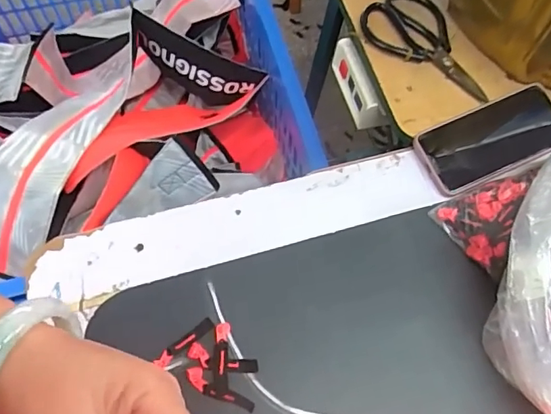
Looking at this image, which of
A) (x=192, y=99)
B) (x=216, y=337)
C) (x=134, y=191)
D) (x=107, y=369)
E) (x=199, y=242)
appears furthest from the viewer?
(x=192, y=99)

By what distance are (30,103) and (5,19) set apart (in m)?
0.32

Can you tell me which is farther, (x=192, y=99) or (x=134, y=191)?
(x=192, y=99)

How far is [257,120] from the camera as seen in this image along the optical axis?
1072 millimetres

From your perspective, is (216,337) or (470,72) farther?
(470,72)

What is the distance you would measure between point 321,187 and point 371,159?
0.07 m

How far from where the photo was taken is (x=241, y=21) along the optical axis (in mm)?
1025

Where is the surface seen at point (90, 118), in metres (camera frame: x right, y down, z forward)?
(-0.290, -0.139, 0.809)

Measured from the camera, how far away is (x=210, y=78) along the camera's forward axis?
913 millimetres

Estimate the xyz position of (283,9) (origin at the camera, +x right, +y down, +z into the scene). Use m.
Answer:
(0.024, -0.590, 1.542)

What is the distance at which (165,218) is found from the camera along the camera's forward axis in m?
0.52

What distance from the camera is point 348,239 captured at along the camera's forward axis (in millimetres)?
523

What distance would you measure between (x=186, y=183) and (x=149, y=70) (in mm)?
332

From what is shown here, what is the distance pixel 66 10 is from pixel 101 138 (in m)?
0.57

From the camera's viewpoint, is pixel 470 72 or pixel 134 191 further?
pixel 134 191

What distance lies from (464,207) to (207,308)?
0.27 m

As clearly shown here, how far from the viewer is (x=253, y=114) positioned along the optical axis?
107.8cm

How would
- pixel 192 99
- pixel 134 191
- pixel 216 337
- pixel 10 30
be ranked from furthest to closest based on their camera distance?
pixel 10 30 > pixel 192 99 > pixel 134 191 > pixel 216 337

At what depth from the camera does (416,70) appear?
0.60m

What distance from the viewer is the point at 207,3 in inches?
37.44

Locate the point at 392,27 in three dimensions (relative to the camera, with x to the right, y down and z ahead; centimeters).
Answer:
(14.4, -22.1, 63.5)

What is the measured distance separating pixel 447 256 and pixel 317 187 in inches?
5.87

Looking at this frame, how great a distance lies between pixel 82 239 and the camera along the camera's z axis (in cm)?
51.0
